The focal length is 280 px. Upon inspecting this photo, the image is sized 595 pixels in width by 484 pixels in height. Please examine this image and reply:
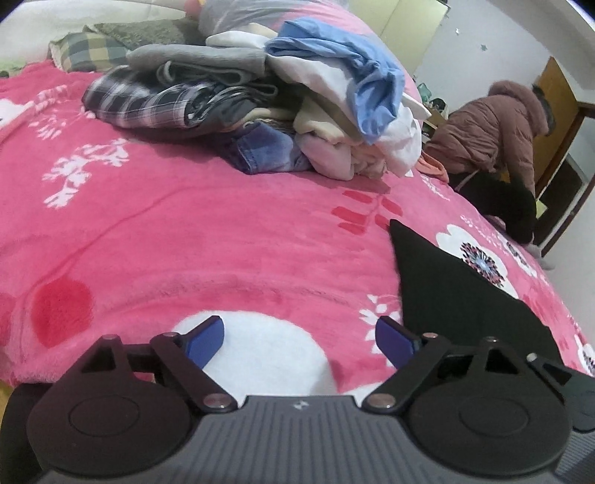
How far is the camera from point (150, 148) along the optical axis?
272mm

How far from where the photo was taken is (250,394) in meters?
0.136

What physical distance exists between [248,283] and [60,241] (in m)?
0.140

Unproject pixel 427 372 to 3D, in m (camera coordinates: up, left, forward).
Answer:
(-0.032, -0.036, 0.068)

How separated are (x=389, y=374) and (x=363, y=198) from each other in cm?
30.6

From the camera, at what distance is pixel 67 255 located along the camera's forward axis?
0.442 feet

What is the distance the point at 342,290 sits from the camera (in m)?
0.232

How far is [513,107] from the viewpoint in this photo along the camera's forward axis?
700 mm

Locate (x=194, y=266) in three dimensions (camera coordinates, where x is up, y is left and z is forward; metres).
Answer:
(-0.006, 0.070, 0.180)

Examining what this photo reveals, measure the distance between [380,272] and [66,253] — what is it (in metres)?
0.276

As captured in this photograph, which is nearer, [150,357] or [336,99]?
[150,357]

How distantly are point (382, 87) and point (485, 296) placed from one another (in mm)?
336

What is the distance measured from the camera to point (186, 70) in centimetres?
29.3

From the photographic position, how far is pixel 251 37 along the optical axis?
0.305 metres

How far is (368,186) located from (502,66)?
7.865 feet

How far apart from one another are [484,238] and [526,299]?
0.197 metres

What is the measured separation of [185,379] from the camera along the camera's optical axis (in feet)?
0.217

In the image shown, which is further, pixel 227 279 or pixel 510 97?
pixel 510 97

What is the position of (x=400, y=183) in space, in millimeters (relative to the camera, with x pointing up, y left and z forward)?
(166, -231, 587)

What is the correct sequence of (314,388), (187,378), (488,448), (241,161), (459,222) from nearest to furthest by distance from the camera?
(488,448) → (187,378) → (314,388) → (241,161) → (459,222)

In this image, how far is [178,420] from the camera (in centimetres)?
5.1

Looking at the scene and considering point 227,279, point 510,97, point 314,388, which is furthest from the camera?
point 510,97

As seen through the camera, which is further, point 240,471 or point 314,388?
point 314,388
